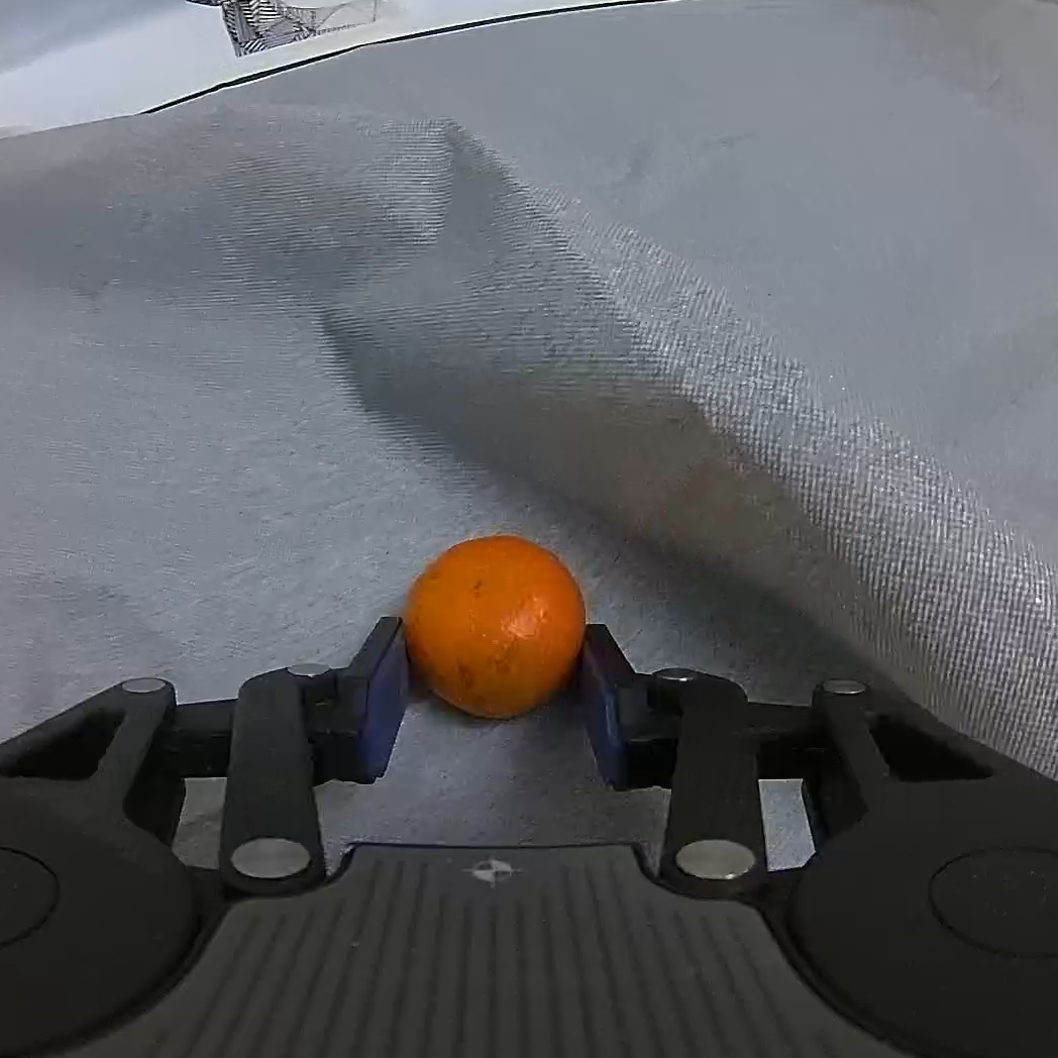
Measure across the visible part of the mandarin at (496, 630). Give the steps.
True size ≈ 3.4 cm
Edges: (476, 538), (515, 716)
Size in the image = sqrt((515 - 476)^2 + (716 - 538)^2) = 182 px
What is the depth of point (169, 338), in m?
0.222
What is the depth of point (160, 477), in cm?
18.8
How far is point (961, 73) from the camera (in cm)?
39.4
